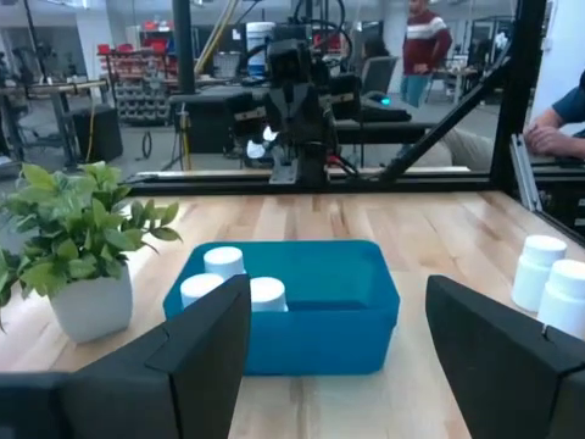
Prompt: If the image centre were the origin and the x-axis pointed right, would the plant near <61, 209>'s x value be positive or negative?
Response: negative

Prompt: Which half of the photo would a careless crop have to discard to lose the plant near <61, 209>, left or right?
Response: left

